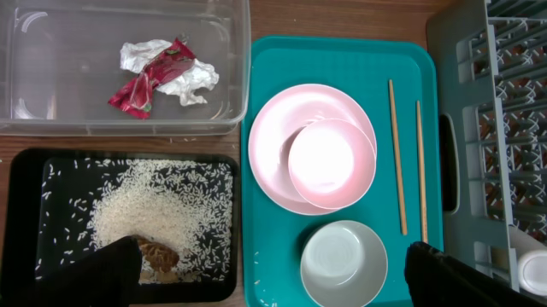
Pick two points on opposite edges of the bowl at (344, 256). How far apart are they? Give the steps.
Physical size ≈ 11.7 cm
Edge pixels: (301, 263), (387, 263)
Size in the image = 387 − 301 = 86 px
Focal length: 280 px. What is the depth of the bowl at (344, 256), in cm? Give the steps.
Distance from the camera = focal length × physical size / size in the image = 280 × 11.7 / 86 = 38.1 cm
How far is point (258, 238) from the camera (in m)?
0.40
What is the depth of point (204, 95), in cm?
39.4
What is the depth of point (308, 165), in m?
0.40
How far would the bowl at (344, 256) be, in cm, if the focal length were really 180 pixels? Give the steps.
Distance from the camera = focal length × physical size / size in the image = 180 × 11.7 / 86 = 24.5 cm
